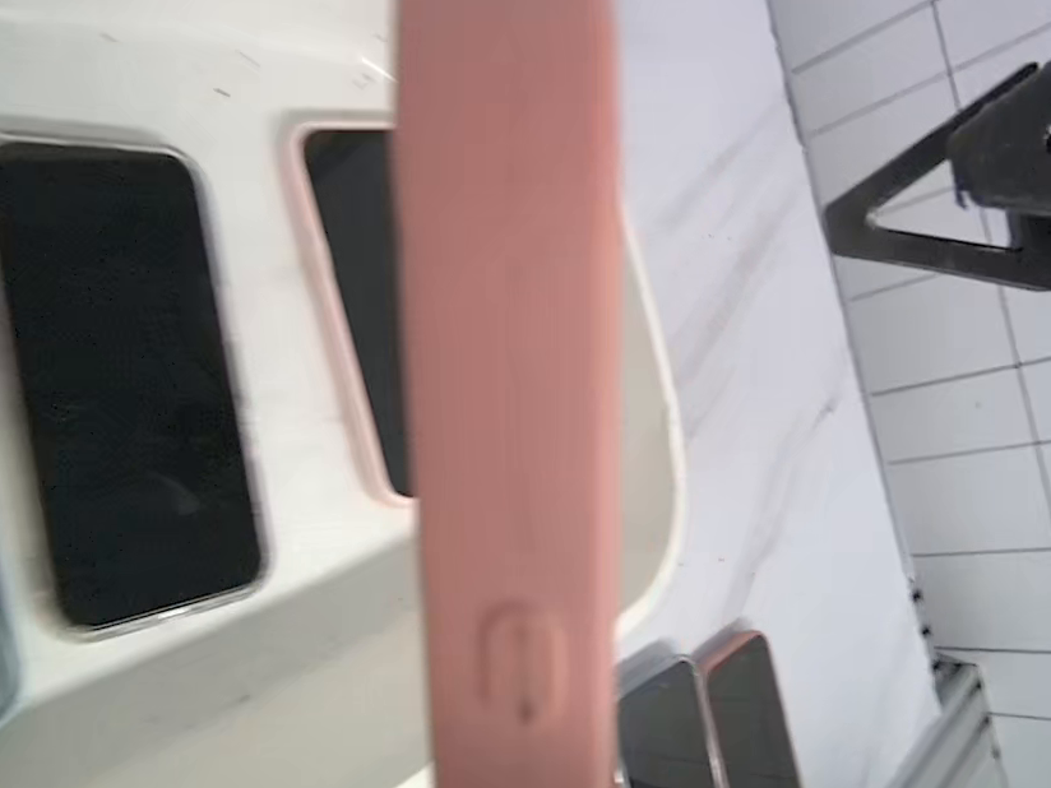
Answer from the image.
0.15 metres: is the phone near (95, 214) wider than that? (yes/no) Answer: No
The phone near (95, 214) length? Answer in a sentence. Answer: It comes to about 0.146 metres.
